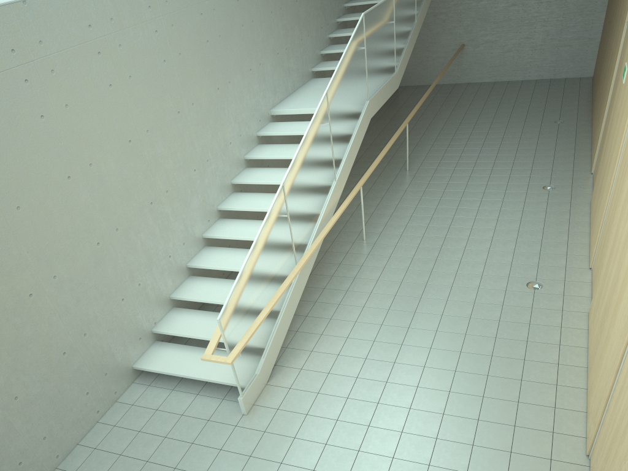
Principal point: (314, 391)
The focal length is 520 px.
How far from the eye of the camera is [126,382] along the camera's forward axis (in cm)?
588

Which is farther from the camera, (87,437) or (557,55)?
(557,55)

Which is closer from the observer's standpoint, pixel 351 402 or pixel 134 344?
pixel 351 402

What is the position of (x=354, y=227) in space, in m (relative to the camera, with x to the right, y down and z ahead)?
(0.64, -2.55, 8.13)

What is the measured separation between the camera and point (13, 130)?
4.18m

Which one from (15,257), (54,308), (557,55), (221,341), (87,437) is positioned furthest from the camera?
(557,55)

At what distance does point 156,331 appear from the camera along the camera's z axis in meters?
6.11

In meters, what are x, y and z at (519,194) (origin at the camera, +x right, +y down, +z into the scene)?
(3.24, -3.11, 8.24)

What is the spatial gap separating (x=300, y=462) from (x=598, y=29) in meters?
13.0

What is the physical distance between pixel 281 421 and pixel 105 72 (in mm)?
3725

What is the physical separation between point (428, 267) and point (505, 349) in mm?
1938

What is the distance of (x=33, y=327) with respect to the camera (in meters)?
4.64

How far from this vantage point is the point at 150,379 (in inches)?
235

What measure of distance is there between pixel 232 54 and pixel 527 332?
17.0 ft

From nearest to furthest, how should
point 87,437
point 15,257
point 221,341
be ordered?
point 15,257, point 87,437, point 221,341

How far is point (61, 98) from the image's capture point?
4.54 metres

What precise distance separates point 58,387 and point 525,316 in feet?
16.5

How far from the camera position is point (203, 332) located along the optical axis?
19.5 feet

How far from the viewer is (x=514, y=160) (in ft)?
30.4

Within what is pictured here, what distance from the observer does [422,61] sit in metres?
13.3

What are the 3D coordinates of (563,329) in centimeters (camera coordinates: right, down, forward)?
(272, -67, 568)

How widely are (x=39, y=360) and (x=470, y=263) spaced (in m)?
5.27

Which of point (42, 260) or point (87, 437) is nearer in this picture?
point (42, 260)
